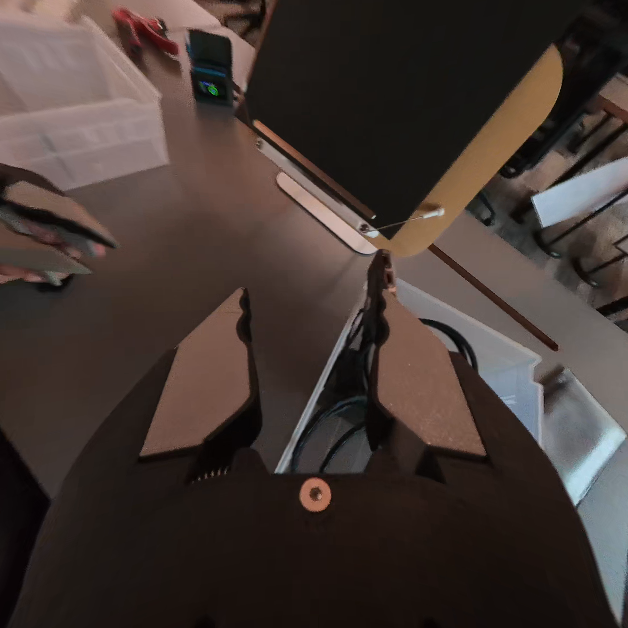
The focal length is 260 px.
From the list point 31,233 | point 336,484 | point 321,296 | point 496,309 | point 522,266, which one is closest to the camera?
point 336,484

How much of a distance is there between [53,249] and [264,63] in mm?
335

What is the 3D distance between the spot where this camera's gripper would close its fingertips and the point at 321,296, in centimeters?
23.6

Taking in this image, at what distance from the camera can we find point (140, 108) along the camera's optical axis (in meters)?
0.353

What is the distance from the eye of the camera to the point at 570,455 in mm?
346

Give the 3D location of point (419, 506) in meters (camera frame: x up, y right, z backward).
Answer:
(-0.035, 0.019, -0.049)

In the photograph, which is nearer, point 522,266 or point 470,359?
point 470,359

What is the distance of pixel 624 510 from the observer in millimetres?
342

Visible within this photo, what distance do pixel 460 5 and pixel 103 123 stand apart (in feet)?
1.403

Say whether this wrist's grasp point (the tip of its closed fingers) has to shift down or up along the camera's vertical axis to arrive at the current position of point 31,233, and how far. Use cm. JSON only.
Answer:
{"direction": "up", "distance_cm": 5.9}

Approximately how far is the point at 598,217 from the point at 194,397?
11.426ft

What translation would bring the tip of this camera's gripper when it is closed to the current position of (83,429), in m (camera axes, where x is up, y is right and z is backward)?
(-0.127, -0.223, -0.103)

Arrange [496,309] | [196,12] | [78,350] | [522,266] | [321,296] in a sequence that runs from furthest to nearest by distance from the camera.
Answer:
[196,12] → [522,266] → [496,309] → [321,296] → [78,350]

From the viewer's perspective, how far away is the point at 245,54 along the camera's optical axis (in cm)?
65.9

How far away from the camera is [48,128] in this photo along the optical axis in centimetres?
30.9

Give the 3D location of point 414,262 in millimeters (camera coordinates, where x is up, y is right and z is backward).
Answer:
(90, 177, -463)

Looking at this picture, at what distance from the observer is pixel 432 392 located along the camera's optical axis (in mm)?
76

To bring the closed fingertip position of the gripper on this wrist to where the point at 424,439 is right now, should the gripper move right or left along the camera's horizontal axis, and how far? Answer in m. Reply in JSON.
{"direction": "right", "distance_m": 0.027}

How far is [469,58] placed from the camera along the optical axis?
263 millimetres

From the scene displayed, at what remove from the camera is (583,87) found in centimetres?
112.9

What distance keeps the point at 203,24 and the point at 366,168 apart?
0.752 meters

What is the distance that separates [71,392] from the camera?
0.268m

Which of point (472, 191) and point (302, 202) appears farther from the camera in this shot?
point (302, 202)

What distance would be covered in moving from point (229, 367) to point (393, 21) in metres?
0.399

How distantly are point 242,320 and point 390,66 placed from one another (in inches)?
13.74

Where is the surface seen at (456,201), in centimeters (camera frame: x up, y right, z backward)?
(12.9, 16.4, -30.3)

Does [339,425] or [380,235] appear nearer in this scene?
[339,425]
